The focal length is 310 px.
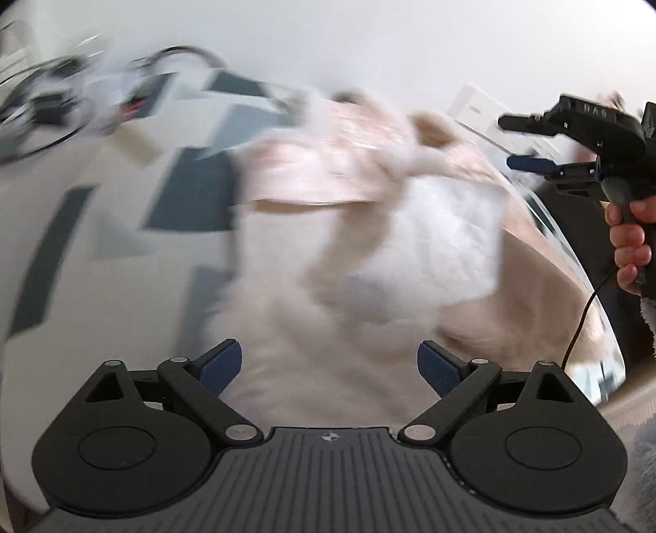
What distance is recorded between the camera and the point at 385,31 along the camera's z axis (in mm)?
426

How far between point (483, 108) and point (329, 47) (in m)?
0.357

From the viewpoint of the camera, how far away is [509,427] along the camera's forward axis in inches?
2.21

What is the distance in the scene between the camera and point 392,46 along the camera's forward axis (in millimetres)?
450

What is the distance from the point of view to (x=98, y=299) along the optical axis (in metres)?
0.165

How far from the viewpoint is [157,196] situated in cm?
24.0

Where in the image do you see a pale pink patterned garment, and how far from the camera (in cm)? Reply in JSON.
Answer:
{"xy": [361, 230], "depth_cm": 27.6}

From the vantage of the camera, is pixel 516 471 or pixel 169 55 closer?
pixel 516 471

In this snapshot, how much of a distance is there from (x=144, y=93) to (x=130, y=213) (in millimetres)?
262

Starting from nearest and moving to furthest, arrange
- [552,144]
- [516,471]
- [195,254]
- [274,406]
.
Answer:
[516,471], [274,406], [195,254], [552,144]

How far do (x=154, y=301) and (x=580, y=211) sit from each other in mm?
925

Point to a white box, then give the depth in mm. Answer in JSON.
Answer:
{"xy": [484, 111], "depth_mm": 554}

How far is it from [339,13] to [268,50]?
142 mm

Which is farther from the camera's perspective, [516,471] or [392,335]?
[392,335]

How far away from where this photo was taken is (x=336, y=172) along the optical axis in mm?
306

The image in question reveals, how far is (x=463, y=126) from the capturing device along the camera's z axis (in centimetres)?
58.4

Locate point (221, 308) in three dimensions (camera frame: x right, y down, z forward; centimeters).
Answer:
(-7.6, 2.5, 20.2)

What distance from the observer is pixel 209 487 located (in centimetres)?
4.2

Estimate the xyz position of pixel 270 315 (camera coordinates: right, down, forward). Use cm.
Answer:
(-4.1, 2.8, 20.4)
